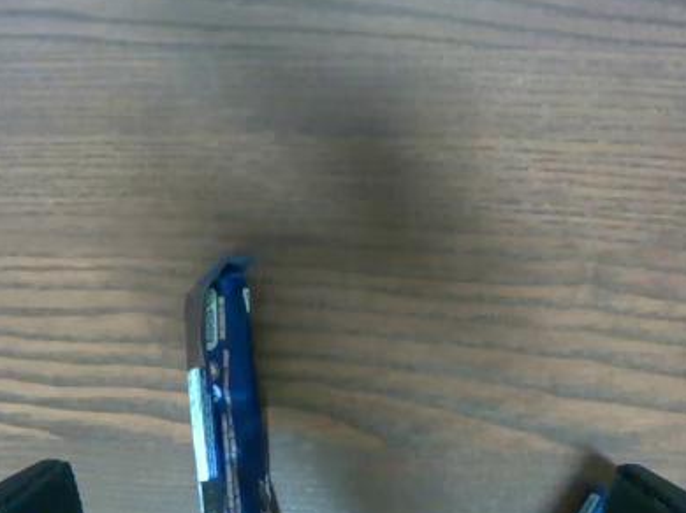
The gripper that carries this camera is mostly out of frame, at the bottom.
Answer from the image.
Query: Measured only along the gripper's pointing direction, how far away from the fingertips is the thin blue packet located at (227, 415)?
Result: Approximately 10cm
Query: Does reaching the thin blue packet located at (227, 415) mean moving the hand left or right?
Result: Left
